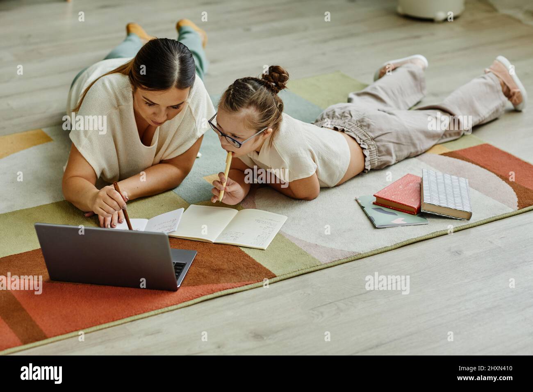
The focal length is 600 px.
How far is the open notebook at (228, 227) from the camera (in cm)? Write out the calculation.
Opposite edges: (180, 218), (278, 232)
Physical size: about 30.1 cm
Size in the image = sqrt((278 - 180)^2 + (232 - 218)^2) = 99 px
Depth = focal length * physical size / size in the image = 600 * 30.1 / 99 = 182.4 cm
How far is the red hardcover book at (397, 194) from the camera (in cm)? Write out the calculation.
Opposite edges: (373, 194), (421, 194)
Physical size: about 15.4 cm
Size in the image = 421 - 373 = 48 px
Depth = focal length * physical size / size in the image = 600 * 15.4 / 48 = 192.5 cm
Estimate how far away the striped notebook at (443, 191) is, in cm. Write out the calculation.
Opposite edges: (421, 195), (470, 195)
Physical size: about 15.8 cm
Size in the image = 470 - 421 = 49 px
Depth = focal length * physical size / size in the image = 600 * 15.8 / 49 = 193.5 cm
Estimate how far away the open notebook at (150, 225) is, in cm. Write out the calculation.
Opposite edges: (114, 228), (182, 215)
Physical size: about 21.0 cm
Size in the image = sqrt((182 - 114)^2 + (228 - 215)^2) = 69 px
Depth = focal length * physical size / size in the image = 600 * 21.0 / 69 = 182.6 cm
